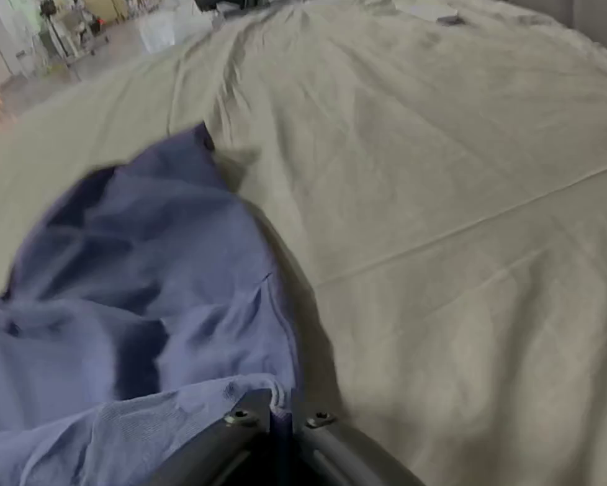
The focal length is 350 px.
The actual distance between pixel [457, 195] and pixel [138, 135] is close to 35cm.
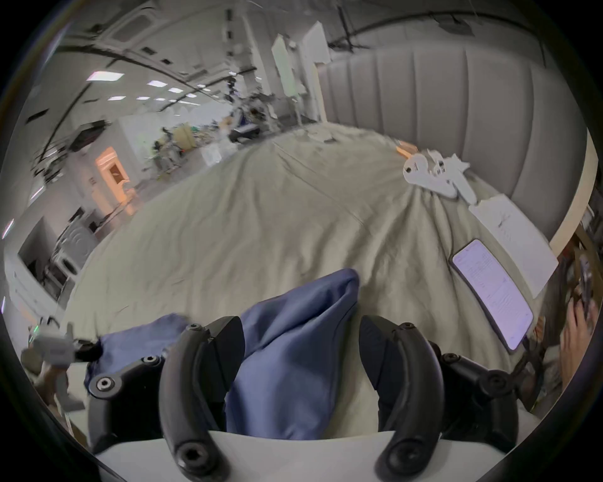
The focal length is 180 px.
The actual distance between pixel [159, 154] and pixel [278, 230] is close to 660cm.
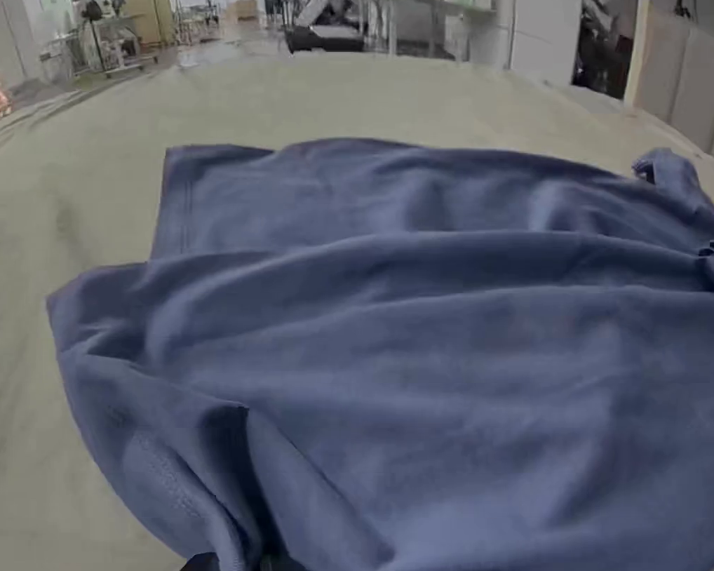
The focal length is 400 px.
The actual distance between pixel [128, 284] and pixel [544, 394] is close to 16cm.
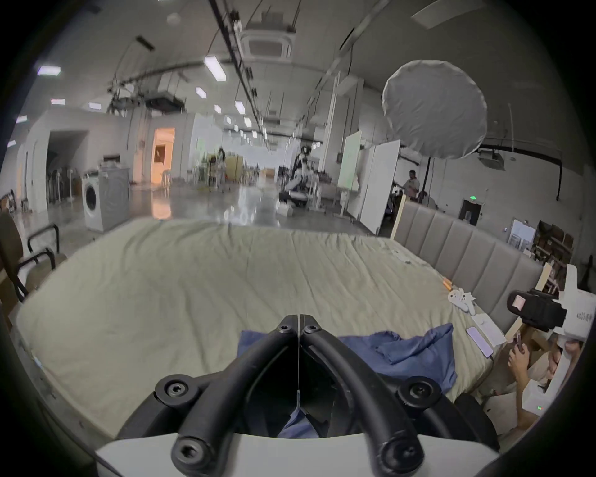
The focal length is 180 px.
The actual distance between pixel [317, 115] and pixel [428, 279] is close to 764cm.
